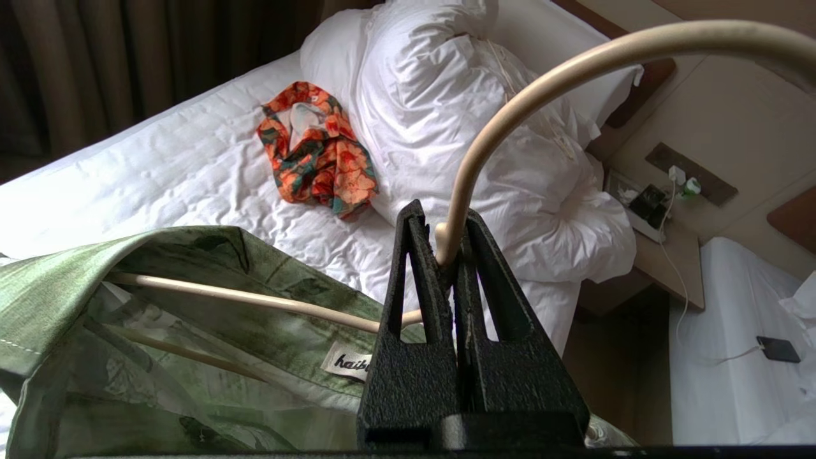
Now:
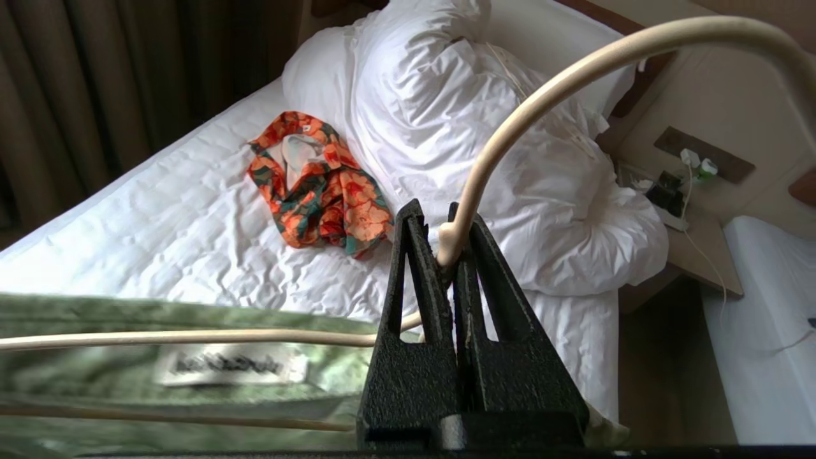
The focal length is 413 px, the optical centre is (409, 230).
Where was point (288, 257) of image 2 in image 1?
[281, 209]
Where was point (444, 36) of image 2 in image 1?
[446, 29]
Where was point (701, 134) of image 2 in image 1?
[690, 154]
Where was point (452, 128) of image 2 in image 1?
[441, 114]
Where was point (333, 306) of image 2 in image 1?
[313, 256]
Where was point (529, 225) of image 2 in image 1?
[498, 209]
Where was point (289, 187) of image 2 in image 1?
[291, 148]
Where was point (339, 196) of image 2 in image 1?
[333, 161]
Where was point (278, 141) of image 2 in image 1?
[288, 107]
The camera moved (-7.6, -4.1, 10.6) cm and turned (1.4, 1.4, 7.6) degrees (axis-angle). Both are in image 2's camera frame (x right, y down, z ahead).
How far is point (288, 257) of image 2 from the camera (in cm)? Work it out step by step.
In image 1: (281, 209)
Lens distortion: small
With the camera's turn undone = (281, 209) rotated by (-1.4, -1.4, -7.6) degrees = (269, 237)
Shift in y = 237 − 257 = -20 px
Pixels from centre = 237 − 230 = 7 px
Depth = (focal length × move down − pixels from centre × move ahead) / shift = (413 × (-4.1) − 7 × 10.6) / (-20) = (-1693.3 − 74.2) / (-20) = -1767.5 / (-20) = 88.4 cm
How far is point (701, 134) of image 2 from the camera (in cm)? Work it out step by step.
In image 1: (690, 154)
Lens distortion: small
With the camera's turn undone = (690, 154) rotated by (-1.4, -1.4, -7.6) degrees = (663, 130)
Shift in x = 663 − 701 = -38 px
Pixels from centre = 663 − 409 = 254 px
Depth = (focal length × move right − pixels from centre × move ahead) / shift = (413 × (-7.6) − 254 × 10.6) / (-38) = (-3138.8 − 2692.4) / (-38) = -5831.2 / (-38) = 153.5 cm
